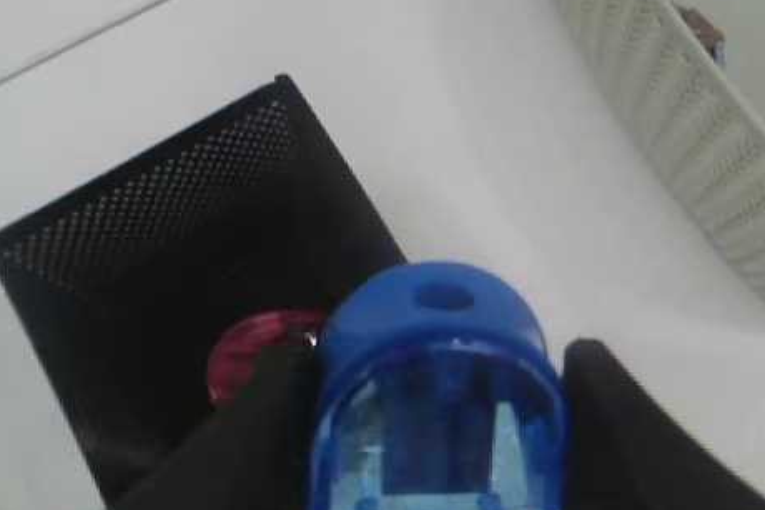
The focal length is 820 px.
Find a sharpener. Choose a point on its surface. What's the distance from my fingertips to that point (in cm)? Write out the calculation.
Where the fingertips would meet: pixel (436, 401), depth ≈ 12.0 cm
Sharpener: pixel (436, 414), depth ≈ 10.1 cm
Ahead = object depth - fingertip depth = 10.1 - 12.0 = -1.9 cm
Right of the fingertips ≈ 0.0 cm
Down from the fingertips ≈ -0.4 cm
Straight-line distance = √(ahead² + right² + down²) = √((-1.9)² + 0.0² + (-0.4)²) = 1.9 cm
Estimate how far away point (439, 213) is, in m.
0.274
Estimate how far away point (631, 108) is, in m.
0.260
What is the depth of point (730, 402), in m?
0.257
